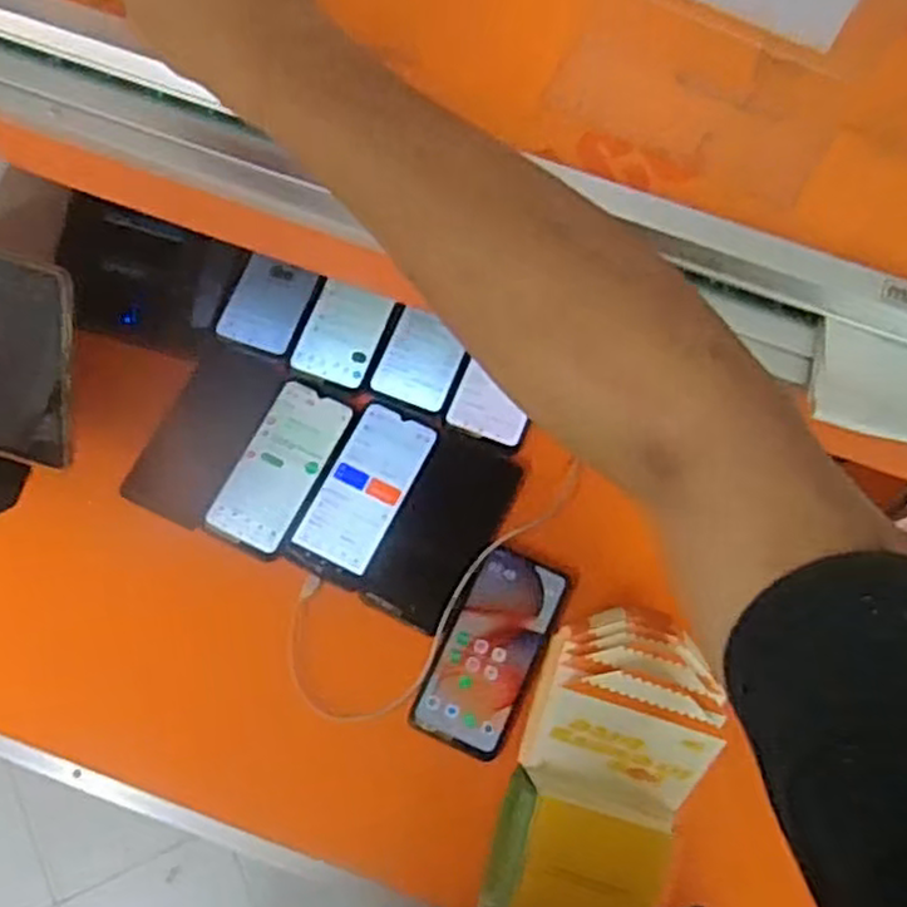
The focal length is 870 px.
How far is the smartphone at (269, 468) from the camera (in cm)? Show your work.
Edge pixels: (321, 395), (235, 544)
Actual size parallel to the image plane ≈ 15.3 cm
Size in pixels = √((321 - 235)² + (544 - 395)²) = 172 px
Depth = focal length · actual size / size in pixels = 870 · 15.3 / 172 = 77.4 cm
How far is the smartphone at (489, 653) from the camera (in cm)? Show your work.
Edge pixels: (531, 558), (448, 746)
Actual size parallel to the image plane ≈ 17.2 cm
Size in pixels = √((531 - 448)² + (746 - 558)²) = 206 px
Depth = focal length · actual size / size in pixels = 870 · 17.2 / 206 = 72.6 cm
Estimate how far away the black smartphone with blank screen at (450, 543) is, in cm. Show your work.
Edge pixels: (490, 443), (397, 617)
Actual size parallel to the image plane ≈ 17.2 cm
Size in pixels = √((490 - 397)² + (617 - 443)²) = 197 px
Depth = focal length · actual size / size in pixels = 870 · 17.2 / 197 = 76.0 cm
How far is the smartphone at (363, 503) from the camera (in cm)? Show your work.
Edge pixels: (405, 417), (319, 572)
Actual size parallel to the image plane ≈ 15.7 cm
Size in pixels = √((405 - 319)² + (572 - 417)²) = 177 px
Depth = focal length · actual size / size in pixels = 870 · 15.7 / 177 = 77.2 cm
